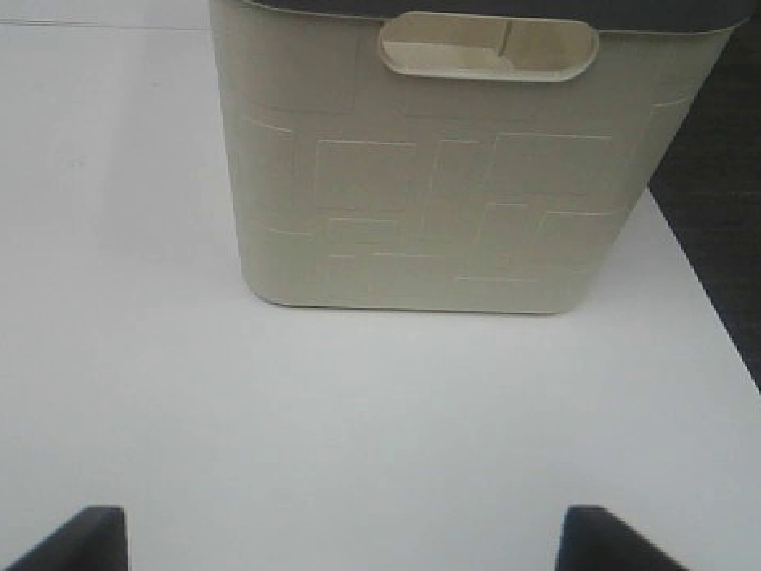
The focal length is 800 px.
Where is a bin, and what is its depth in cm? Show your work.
Location: (472, 177)
Edges: (227, 157), (662, 157)
Apparent size = 662 - 227 = 435 px
True size ~ 18.4 cm
Depth = focal length * true size / apparent size = 800 * 18.4 / 435 = 33.8 cm
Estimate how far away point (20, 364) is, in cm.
39.0
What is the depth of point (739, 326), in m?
1.44
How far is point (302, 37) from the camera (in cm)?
28.3
